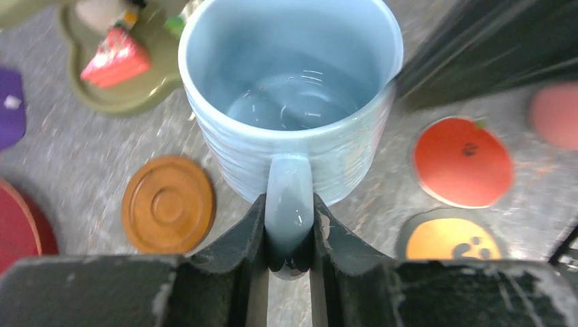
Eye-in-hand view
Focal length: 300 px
Input: How far off is pixel 227,71 from whoever took this picture? [metres] Digits only.
Output: 0.151
Input: How much distance separates the camera from pixel 191,236? [metres] Digits only.
Output: 0.302
Input: What's the depth of pixel 491,147 in this frame? [metres] Digits only.
Output: 0.264
Input: Pixel 268,242 vs pixel 88,90, which is nearer the lens?
Output: pixel 268,242
Input: How much farther from the camera is pixel 111,218 than pixel 401,212? [metres] Digits only.
Output: 0.064
